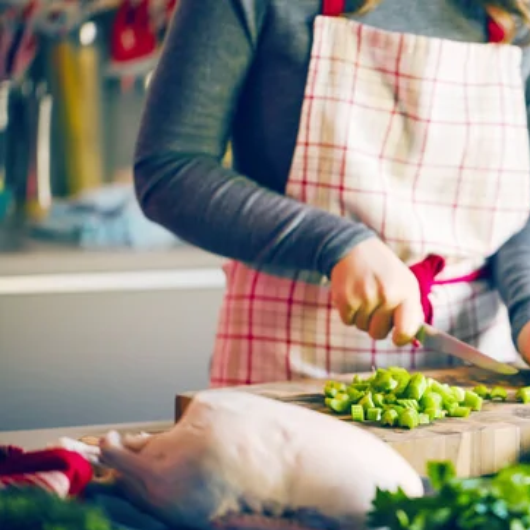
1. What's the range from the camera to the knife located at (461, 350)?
About 1.960 metres
